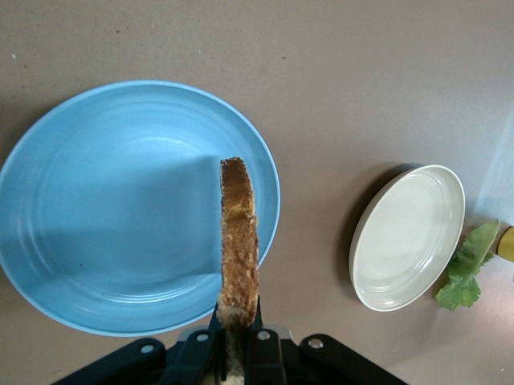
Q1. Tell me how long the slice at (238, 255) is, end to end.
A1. Best guess, 7.4cm.

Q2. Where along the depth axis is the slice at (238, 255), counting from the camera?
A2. Roughly 11.7cm from the viewpoint.

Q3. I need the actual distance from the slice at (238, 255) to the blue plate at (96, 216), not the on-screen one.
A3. Roughly 15.6cm.

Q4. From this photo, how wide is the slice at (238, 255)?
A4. That'd be about 1.4cm.

